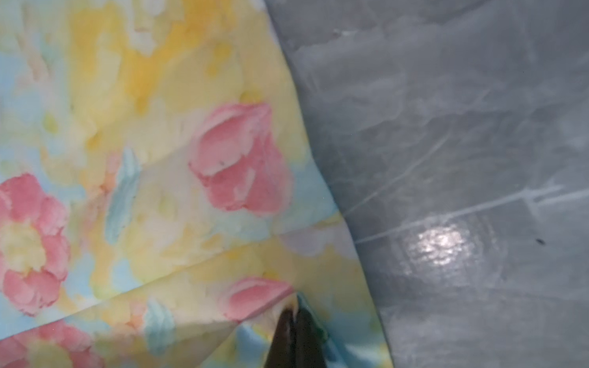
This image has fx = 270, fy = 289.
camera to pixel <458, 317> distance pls 3.6 in
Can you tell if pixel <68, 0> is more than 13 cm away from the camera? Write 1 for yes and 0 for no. 0
